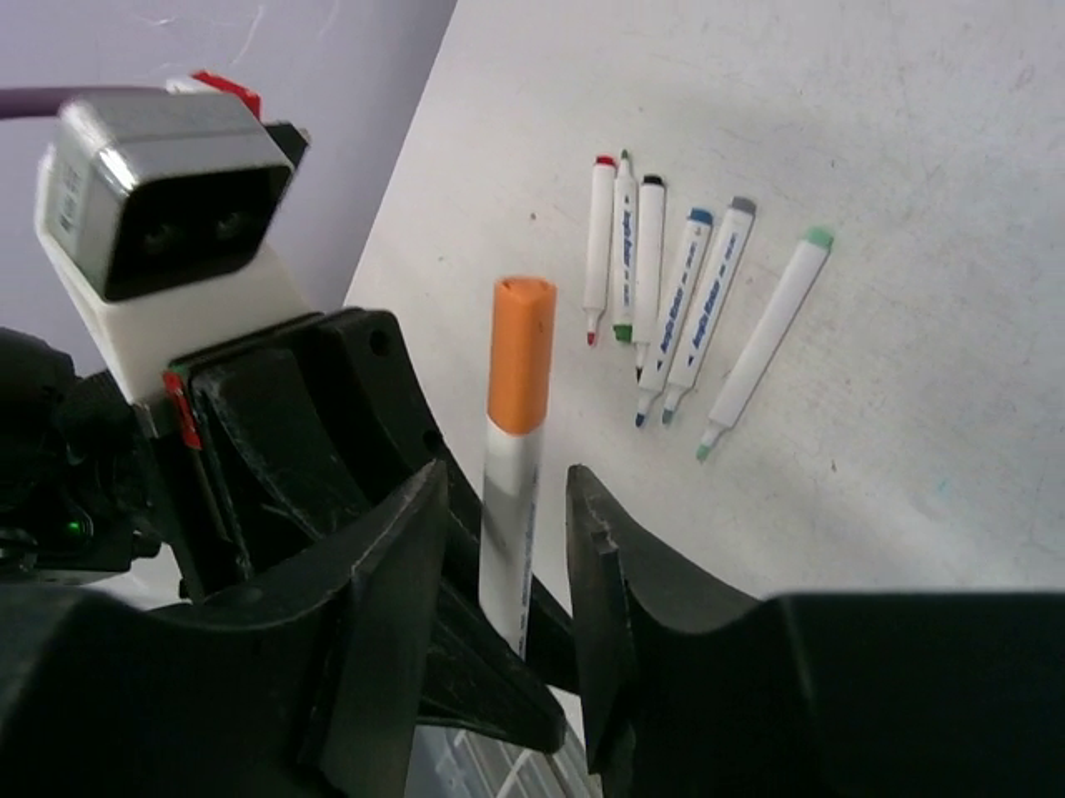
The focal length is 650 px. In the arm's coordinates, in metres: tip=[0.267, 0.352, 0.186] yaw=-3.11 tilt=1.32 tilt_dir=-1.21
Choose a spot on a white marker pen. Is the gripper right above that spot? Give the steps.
White marker pen: pixel (601, 216)
Where the gripper would land: (854, 529)
Error right in the picture ≈ -0.115 m
Error up in the picture ≈ 0.185 m
Picture right, in the arm's axes = (cos(yaw), sin(yaw)) = (cos(-3.11), sin(-3.11)) = (-1.000, -0.032)
Picture up, in the arm's axes = (-sin(yaw), cos(yaw)) = (0.032, -1.000)
Move = error right × picture right + error up × picture up = -0.115 × (-1.000, -0.032) + 0.185 × (0.032, -1.000) = (0.121, -0.181) m
Target = tip + move = (0.267, 0.352) + (0.121, -0.181) = (0.388, 0.171) m
Distance to move = √(0.121² + (-0.181)²) = 0.218 m
Lined up (within 0.02 m)? 0.218 ≥ 0.02, so no
